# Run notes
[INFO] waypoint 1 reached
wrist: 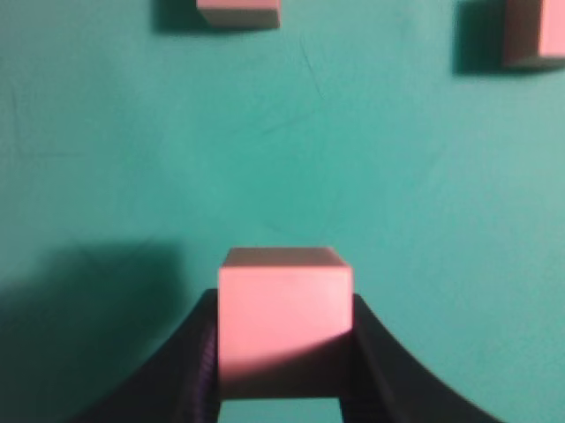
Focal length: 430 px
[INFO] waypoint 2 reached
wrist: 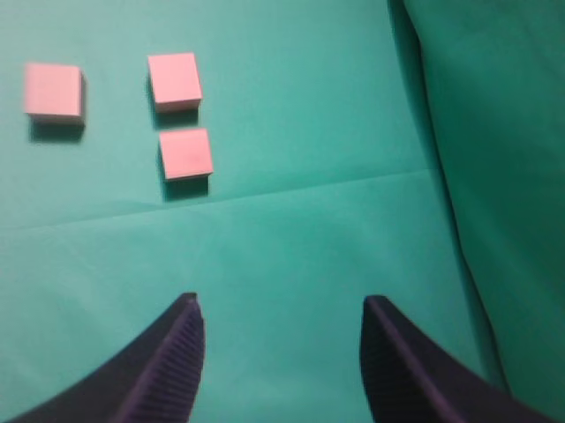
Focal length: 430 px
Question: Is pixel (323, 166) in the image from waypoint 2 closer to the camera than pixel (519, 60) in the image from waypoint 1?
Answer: no

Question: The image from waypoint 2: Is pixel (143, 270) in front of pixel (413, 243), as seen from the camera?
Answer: yes

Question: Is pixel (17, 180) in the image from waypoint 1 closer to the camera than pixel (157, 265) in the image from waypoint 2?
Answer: yes

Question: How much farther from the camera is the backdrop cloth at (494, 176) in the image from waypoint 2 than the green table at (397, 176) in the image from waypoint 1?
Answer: 127 millimetres

